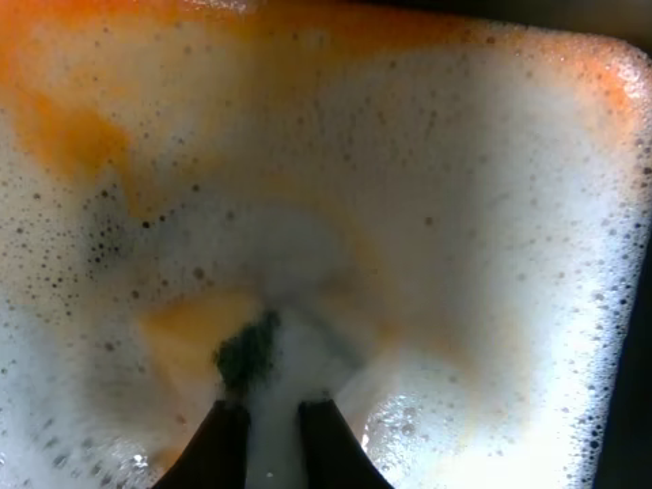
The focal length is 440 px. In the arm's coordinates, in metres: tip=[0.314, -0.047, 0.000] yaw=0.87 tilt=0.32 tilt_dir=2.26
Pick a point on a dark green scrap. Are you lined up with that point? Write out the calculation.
Dark green scrap: pixel (245, 352)
Where the gripper would land: (268, 401)
Error right in the picture ≈ -0.005 m
Error up in the picture ≈ 0.014 m
Picture right, in the arm's axes = (cos(yaw), sin(yaw)) = (cos(0.87), sin(0.87)) = (0.645, 0.764)
Picture up, in the arm's axes = (-sin(yaw), cos(yaw)) = (-0.764, 0.645)
Move = error right × picture right + error up × picture up = -0.005 × (0.645, 0.764) + 0.014 × (-0.764, 0.645) = (-0.014, 0.005) m
New position = tip + move = (0.314, -0.047) + (-0.014, 0.005) = (0.300, -0.042) m
Distance to move = √((-0.014)² + 0.005²) = 0.015 m
Lined up (within 0.02 m)? 0.015 < 0.02, so yes
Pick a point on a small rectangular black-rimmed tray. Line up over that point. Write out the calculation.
Small rectangular black-rimmed tray: pixel (636, 163)
Where the gripper would land: (268, 401)
Error right in the picture ≈ 0.072 m
Error up in the picture ≈ 0.051 m
Picture right, in the arm's axes = (cos(yaw), sin(yaw)) = (cos(0.87), sin(0.87)) = (0.645, 0.764)
Picture up, in the arm's axes = (-sin(yaw), cos(yaw)) = (-0.764, 0.645)
Move = error right × picture right + error up × picture up = 0.072 × (0.645, 0.764) + 0.051 × (-0.764, 0.645) = (0.007, 0.088) m
New position = tip + move = (0.314, -0.047) + (0.007, 0.088) = (0.321, 0.041) m
Distance to move = √(0.007² + 0.088²) = 0.088 m
Lined up already (within 0.02 m)? 0.088 ≥ 0.02, so no
